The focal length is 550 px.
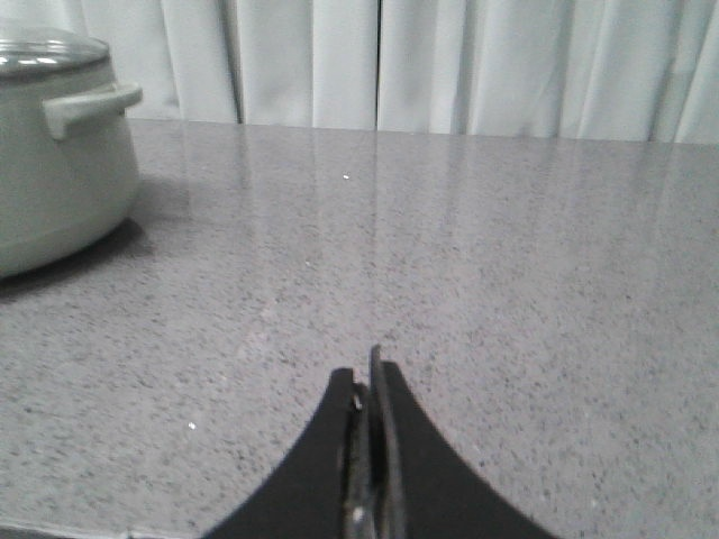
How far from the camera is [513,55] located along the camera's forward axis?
694 millimetres

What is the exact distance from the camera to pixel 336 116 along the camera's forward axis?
77.0 centimetres

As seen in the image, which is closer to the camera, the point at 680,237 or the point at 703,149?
the point at 680,237

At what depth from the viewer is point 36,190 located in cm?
35.5

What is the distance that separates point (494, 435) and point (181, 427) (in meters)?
0.147

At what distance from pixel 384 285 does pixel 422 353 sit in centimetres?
8.0

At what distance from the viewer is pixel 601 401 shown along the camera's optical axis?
28.0cm

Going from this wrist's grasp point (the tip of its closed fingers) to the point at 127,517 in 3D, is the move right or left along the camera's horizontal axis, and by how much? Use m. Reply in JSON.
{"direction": "left", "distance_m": 0.093}

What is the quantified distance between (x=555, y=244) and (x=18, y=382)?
1.236ft

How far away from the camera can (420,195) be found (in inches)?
21.32

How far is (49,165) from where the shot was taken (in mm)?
358

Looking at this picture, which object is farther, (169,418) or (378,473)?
(169,418)

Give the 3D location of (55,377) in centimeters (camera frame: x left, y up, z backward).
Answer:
(15.9, -6.4, -29.5)

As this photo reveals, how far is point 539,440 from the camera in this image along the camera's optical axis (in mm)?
257

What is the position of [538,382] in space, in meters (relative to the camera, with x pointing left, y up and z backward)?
(-0.096, -0.066, -0.293)

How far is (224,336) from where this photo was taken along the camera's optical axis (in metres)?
0.329

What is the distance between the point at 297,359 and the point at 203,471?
0.084 m

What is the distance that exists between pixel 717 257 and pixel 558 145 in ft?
1.024

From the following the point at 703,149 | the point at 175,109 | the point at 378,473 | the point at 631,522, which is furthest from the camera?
the point at 175,109

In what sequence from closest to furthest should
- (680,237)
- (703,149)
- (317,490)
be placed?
(317,490)
(680,237)
(703,149)

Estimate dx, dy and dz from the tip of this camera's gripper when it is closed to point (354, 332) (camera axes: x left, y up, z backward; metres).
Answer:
(0.004, -0.014, -0.216)

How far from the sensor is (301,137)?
728 millimetres

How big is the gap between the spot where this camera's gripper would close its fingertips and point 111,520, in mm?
159

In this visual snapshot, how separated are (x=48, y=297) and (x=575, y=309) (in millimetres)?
343

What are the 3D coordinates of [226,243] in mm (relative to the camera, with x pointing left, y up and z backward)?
(104, 11, -443)

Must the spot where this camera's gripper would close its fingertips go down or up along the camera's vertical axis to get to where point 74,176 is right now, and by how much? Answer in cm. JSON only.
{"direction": "up", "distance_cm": 8.5}
